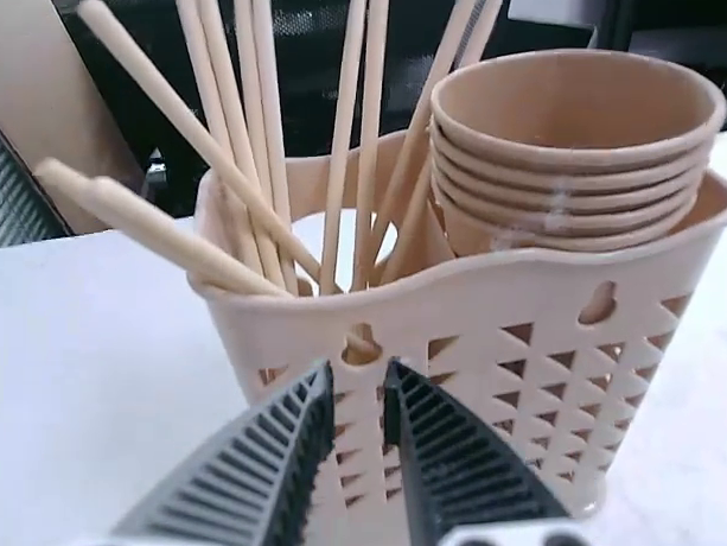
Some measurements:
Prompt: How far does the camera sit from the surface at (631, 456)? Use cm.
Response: Roughly 24.3 centimeters

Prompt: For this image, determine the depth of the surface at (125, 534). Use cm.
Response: Roughly 7.7 centimeters

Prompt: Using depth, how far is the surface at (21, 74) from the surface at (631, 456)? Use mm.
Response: Roughly 1187 millimeters

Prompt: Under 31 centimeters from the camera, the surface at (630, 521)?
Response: Yes

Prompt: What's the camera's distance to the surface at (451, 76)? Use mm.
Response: Roughly 164 millimeters

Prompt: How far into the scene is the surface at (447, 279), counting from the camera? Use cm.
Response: Roughly 13.9 centimeters

